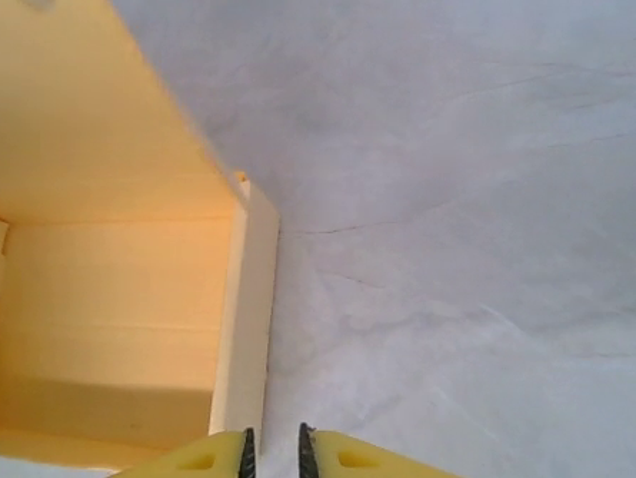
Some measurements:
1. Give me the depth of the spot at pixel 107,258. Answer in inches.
The spot at pixel 107,258 sits about 10.0 in away.
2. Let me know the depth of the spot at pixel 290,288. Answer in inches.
9.0 in.
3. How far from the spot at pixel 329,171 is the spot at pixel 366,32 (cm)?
About 6.5 cm, straight-line.
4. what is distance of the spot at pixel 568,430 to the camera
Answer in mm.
Estimated at 191 mm.
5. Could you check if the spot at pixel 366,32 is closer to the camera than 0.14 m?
no
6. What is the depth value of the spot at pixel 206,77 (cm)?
Depth: 26.7 cm.
